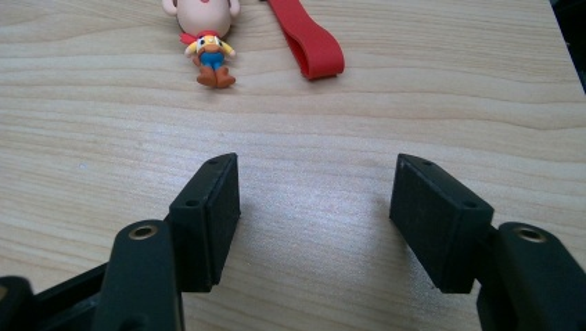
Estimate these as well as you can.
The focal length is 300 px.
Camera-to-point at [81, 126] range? around 5.0 in
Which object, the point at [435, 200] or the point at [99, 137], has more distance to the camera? the point at [99, 137]
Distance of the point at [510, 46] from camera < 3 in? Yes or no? no
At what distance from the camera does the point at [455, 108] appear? around 5.3 in
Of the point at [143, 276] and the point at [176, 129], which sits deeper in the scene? the point at [176, 129]
